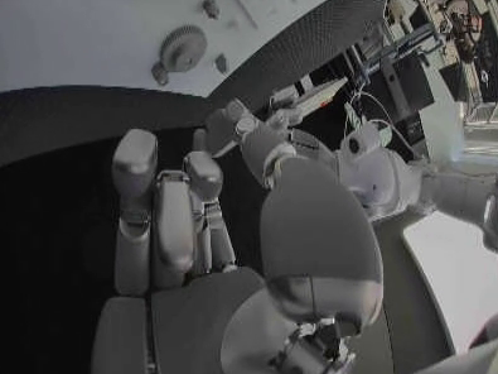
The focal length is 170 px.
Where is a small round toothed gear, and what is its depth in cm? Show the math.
Position in the image: (184, 48)
Endpoints: (183, 27), (183, 71)
Size in pixels = 71 − 27 = 44 px
True size ≈ 4.5 cm
Depth = focal length × true size / size in pixels = 170 × 4.5 / 44 = 17.4 cm
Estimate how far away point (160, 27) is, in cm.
14.3
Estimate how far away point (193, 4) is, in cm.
14.0
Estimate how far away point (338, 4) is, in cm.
23.5
